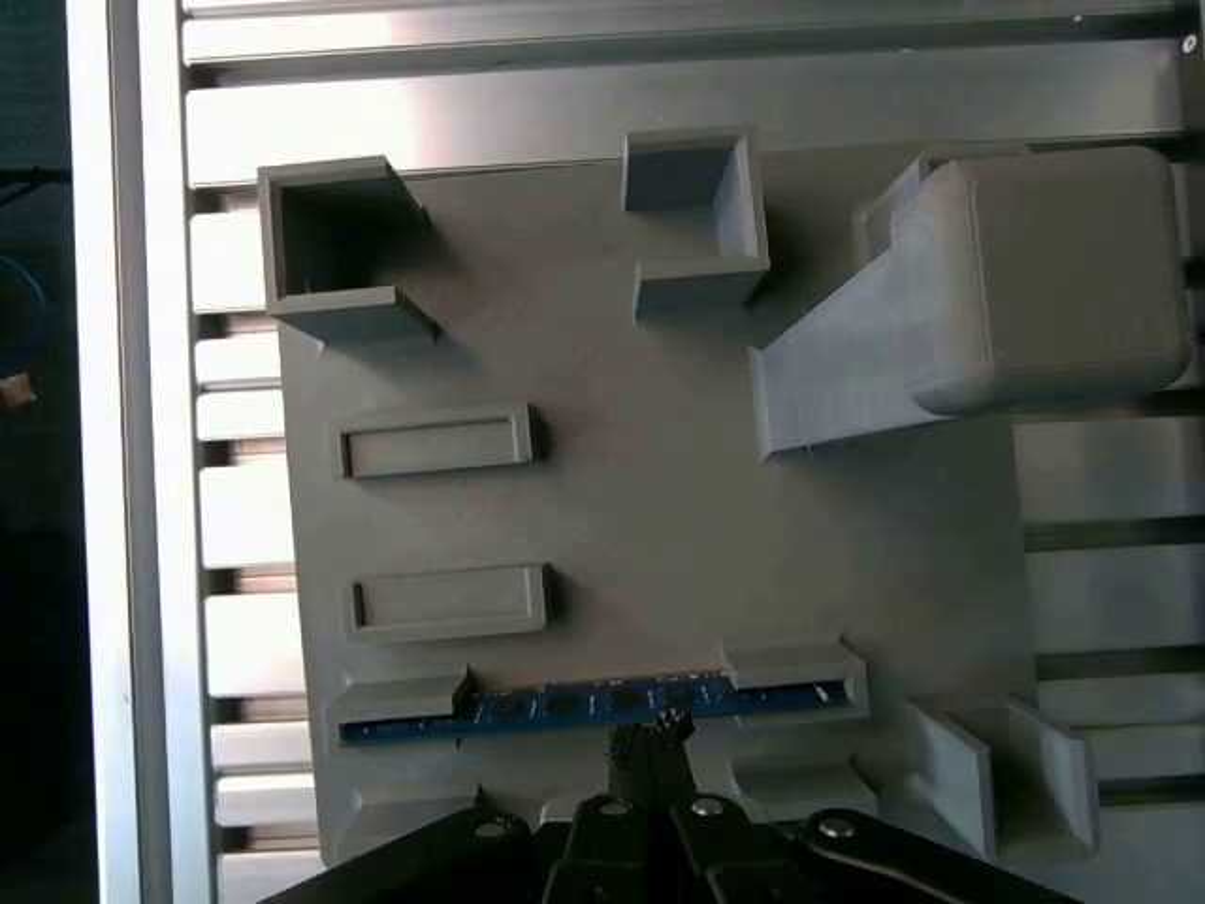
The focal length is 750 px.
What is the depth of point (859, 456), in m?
0.222
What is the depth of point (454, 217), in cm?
22.5
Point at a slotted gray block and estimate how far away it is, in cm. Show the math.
Position in the image: (482, 601)
Opposite edges: (347, 613), (544, 598)
Size in the image = sqrt((544 - 347)**2 + (613 - 598)**2) = 198 px
Physical size ~ 5.6 cm
Distance = focal length * physical size / size in the image = 750 * 5.6 / 198 = 21.2 cm
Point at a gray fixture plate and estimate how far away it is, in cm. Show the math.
Position in the image: (684, 545)
Opposite edges: (293, 503), (1012, 455)
Size in the image = sqrt((1012 - 293)**2 + (503 - 455)**2) = 721 px
Physical size ~ 21.7 cm
Distance = focal length * physical size / size in the image = 750 * 21.7 / 721 = 22.6 cm
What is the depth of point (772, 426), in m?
0.212
